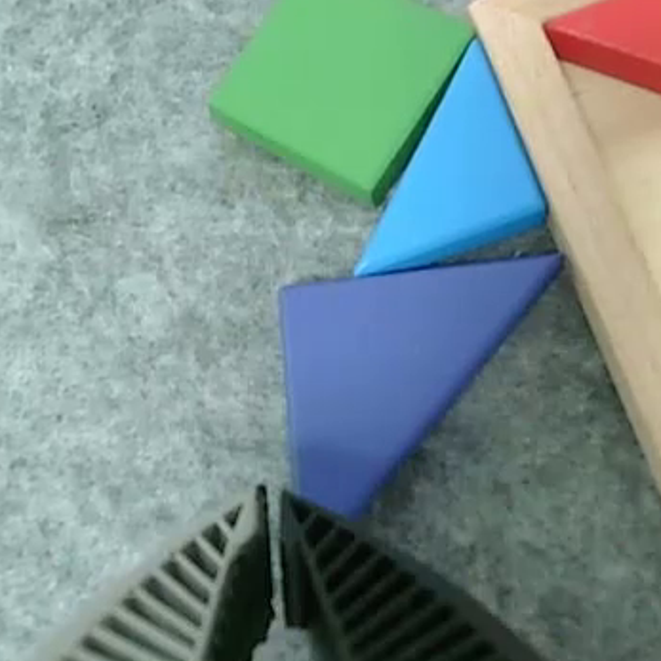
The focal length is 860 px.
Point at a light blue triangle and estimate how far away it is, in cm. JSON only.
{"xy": [465, 168], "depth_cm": 14.4}
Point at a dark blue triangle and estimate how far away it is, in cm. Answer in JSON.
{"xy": [378, 376], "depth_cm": 13.8}
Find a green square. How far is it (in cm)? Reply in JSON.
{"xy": [341, 69], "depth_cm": 15.1}
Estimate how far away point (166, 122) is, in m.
0.163
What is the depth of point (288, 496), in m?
0.123
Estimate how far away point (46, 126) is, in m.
0.167
